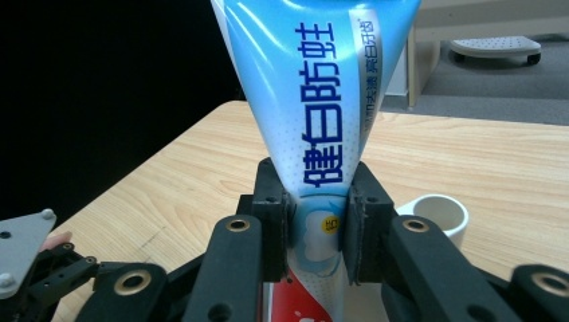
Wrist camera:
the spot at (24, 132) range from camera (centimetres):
98.3
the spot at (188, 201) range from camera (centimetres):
33.6
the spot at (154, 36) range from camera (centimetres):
127.8
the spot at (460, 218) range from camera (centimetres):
12.0
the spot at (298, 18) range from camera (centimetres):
7.2
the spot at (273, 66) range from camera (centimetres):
7.2
